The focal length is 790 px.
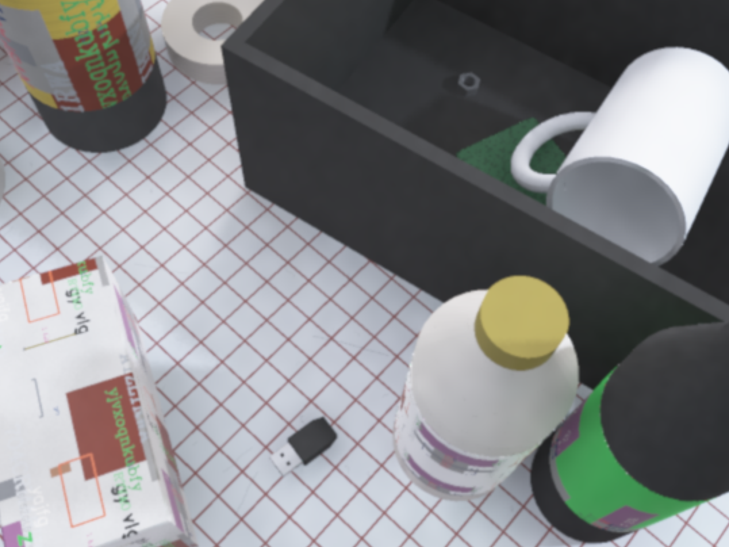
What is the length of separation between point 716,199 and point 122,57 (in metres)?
0.354

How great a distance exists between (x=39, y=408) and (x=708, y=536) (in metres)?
0.323

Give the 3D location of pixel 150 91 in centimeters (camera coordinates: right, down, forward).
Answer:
(-12.4, -10.6, 46.4)

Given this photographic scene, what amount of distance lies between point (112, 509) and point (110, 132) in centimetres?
23.5

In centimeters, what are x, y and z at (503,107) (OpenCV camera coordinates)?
(8.8, -10.5, 50.3)

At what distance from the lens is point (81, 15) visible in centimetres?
38.5

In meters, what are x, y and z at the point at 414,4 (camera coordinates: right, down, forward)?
(0.034, -0.182, 0.538)

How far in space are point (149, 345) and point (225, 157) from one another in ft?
0.413

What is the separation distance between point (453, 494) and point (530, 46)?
0.302 meters

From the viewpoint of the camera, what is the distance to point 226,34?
0.523 meters

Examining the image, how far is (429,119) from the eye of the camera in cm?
49.7

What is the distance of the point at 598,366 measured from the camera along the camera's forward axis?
0.401 m

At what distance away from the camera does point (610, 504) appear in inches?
12.67

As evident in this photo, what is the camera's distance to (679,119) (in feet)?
1.255

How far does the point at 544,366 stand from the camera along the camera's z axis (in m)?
0.281

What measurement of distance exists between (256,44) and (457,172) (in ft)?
0.388

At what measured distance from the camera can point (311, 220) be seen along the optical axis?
0.456m

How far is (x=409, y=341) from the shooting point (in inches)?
17.06
